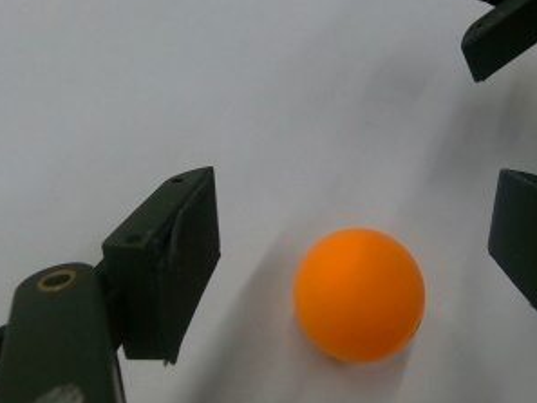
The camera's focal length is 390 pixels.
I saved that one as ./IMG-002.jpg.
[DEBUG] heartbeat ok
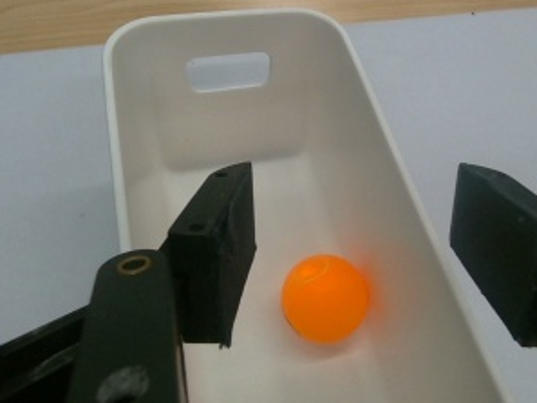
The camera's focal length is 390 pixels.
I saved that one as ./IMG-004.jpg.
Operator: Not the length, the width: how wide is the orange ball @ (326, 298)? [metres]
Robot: 0.044 m.
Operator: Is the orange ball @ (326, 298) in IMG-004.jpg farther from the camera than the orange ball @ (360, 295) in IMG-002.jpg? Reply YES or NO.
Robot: YES.
